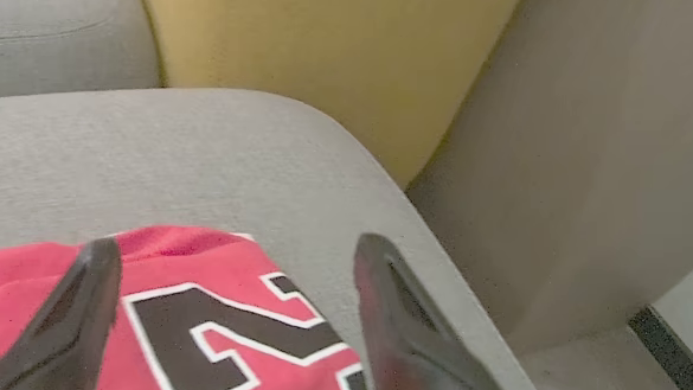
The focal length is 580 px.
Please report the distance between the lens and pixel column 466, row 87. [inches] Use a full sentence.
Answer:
Relative to the camera, pixel column 466, row 87 sits at a depth of 23.2 inches.
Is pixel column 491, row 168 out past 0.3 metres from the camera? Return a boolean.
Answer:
true
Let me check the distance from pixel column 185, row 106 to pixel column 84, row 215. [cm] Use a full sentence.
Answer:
The segment joining pixel column 185, row 106 and pixel column 84, row 215 has a length of 13.5 centimetres.
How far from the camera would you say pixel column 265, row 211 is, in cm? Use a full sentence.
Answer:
The z-distance from the camera to pixel column 265, row 211 is 32.1 centimetres.
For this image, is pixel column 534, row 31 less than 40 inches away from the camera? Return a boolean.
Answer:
true
